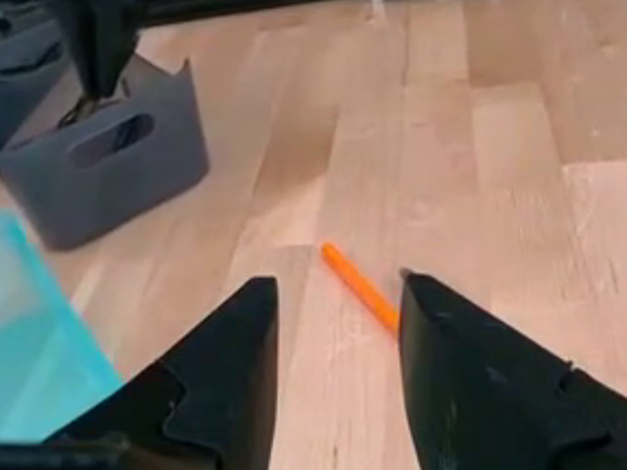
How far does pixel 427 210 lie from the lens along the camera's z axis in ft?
1.354

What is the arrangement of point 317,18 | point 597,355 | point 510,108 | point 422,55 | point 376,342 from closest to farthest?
1. point 597,355
2. point 376,342
3. point 510,108
4. point 422,55
5. point 317,18

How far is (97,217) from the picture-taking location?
443mm

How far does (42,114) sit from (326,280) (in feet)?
1.087

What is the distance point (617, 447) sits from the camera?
6.1cm

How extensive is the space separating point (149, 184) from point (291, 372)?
17.8 cm

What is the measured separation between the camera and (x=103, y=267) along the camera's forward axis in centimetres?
43.3

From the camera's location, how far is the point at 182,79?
43.4 cm

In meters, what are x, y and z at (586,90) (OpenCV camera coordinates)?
(0.180, -0.096, 0.473)

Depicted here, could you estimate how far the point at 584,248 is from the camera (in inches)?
14.37

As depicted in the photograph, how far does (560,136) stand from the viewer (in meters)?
0.441

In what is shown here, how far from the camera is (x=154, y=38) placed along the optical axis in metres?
0.707

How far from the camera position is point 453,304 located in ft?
0.313

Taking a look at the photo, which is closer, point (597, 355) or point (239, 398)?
point (239, 398)

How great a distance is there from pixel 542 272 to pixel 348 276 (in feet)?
0.319

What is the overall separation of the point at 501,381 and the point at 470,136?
403 mm

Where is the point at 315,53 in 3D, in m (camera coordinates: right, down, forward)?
(0.001, -0.157, 0.603)

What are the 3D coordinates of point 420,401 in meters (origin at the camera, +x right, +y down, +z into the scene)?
(0.014, 0.022, 0.095)

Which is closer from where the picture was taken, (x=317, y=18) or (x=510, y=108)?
(x=510, y=108)

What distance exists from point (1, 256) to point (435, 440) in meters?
0.353

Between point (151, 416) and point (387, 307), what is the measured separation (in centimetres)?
29.5

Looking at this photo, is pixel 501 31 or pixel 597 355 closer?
pixel 597 355

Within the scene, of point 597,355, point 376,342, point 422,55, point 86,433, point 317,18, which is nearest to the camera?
point 86,433
